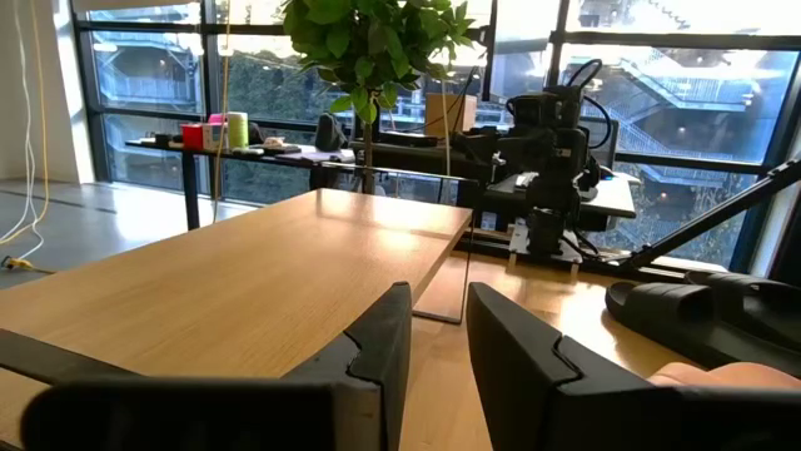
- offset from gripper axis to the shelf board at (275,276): left 9 cm / down 6 cm
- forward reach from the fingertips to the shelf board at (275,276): 13 cm
